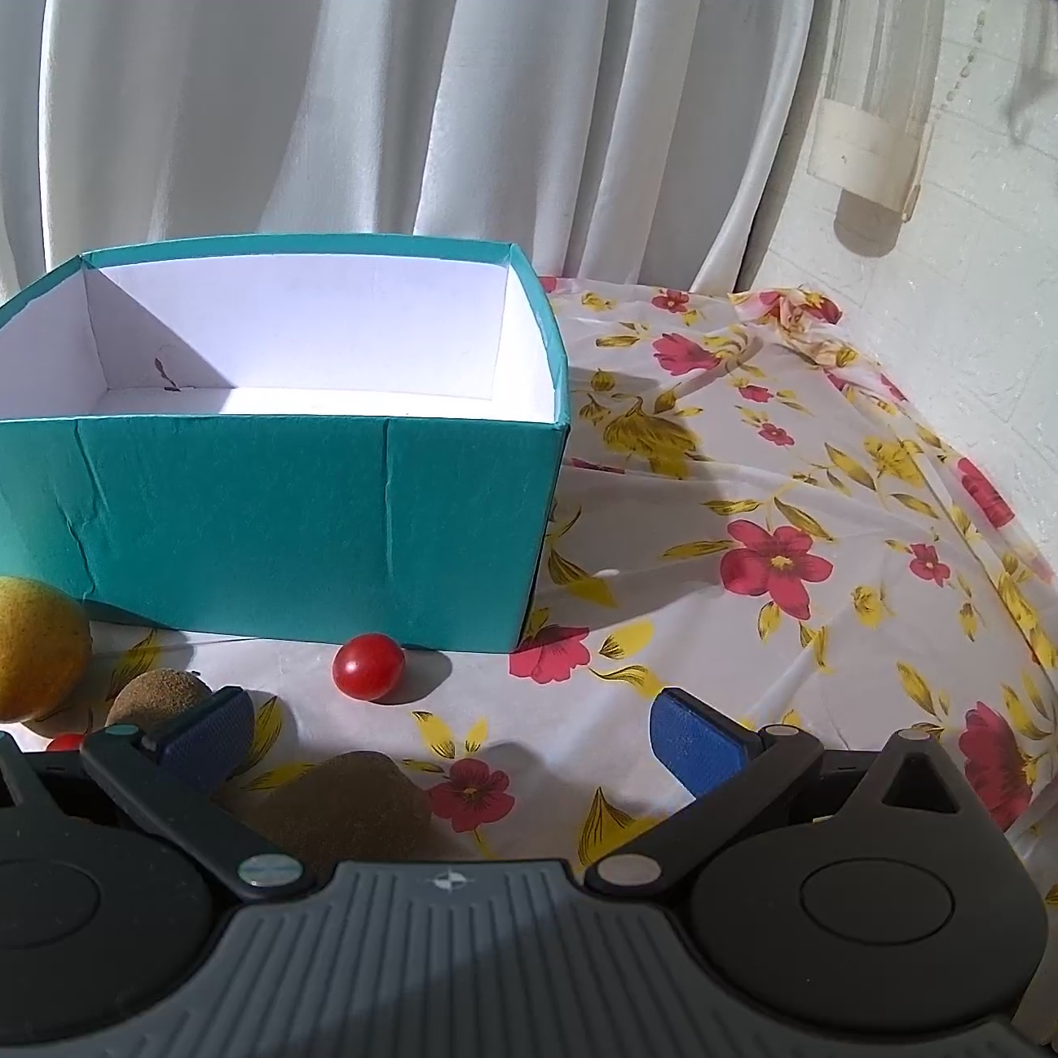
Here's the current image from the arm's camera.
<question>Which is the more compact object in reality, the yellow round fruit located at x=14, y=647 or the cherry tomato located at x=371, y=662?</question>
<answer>The cherry tomato</answer>
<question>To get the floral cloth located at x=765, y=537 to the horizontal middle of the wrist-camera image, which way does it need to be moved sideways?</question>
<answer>Left</answer>
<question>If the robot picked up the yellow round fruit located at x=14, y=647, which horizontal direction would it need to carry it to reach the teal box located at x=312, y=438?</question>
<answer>Right</answer>
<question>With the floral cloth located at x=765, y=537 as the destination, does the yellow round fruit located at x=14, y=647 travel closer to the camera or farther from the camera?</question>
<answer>Farther</answer>
